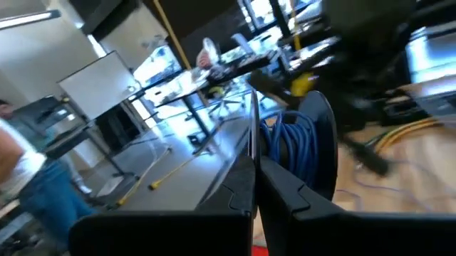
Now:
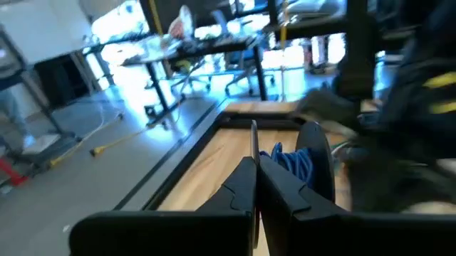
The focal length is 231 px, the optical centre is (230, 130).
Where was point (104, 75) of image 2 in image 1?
[150, 116]
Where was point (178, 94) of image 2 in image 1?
[216, 119]
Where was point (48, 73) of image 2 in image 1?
[105, 123]
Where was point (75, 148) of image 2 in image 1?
[136, 185]
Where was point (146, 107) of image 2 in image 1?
[189, 137]
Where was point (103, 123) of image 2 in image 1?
[156, 159]
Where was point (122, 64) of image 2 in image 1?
[162, 103]
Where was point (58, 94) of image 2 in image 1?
[115, 140]
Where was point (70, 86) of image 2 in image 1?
[123, 131]
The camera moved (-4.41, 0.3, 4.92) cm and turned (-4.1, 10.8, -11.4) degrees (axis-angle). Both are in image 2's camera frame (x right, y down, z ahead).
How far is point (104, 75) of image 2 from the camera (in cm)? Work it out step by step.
Match in image 1: (150, 116)
Lens distortion: small
With the camera's turn undone = (150, 116) rotated by (4.1, -10.8, 11.4) degrees = (103, 76)
Shift in x = 103 − 104 = -1 px, too small to triangulate
Depth by eye ≈ 437.1 cm
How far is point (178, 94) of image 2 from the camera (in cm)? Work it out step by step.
Match in image 1: (216, 119)
Lens distortion: small
With the camera's turn undone = (216, 119) rotated by (4.1, -10.8, 11.4) degrees = (176, 95)
Shift in x = 176 − 178 = -2 px, too small to triangulate
Depth by eye ≈ 355.6 cm
